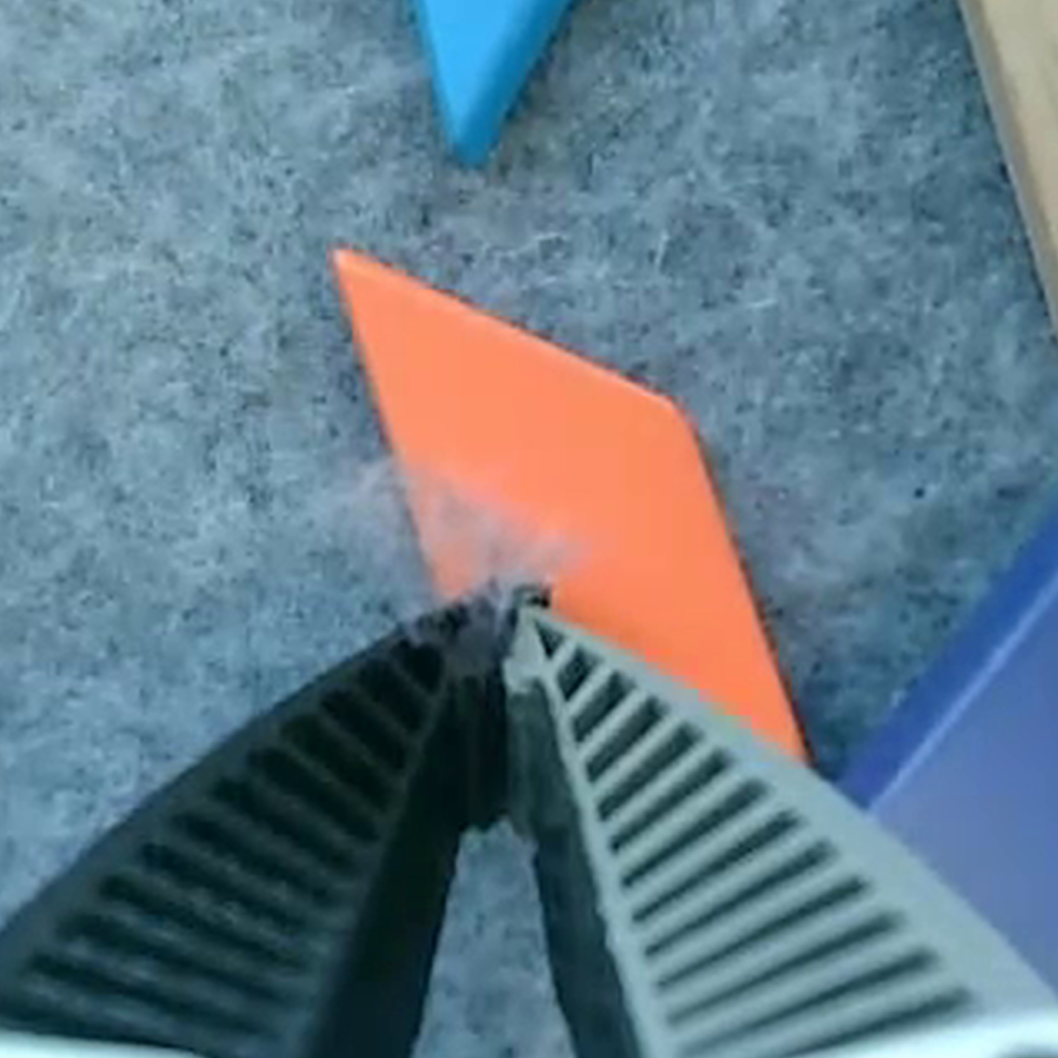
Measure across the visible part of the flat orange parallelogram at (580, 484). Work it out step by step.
True span ≈ 1.8 cm
Edges: (536, 568), (634, 383)
Span in pixels = √((634 - 536)² + (568 - 383)²) = 209 px
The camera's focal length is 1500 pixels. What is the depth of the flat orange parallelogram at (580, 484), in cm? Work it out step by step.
Distance from the camera = focal length × true span / span in pixels = 1500 × 1.8 / 209 = 12.9 cm
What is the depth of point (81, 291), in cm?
14.6
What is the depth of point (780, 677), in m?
0.124
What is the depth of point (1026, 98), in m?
0.125
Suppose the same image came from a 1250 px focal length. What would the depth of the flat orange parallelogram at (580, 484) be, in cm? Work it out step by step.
Distance from the camera = focal length × true span / span in pixels = 1250 × 1.8 / 209 = 10.8 cm
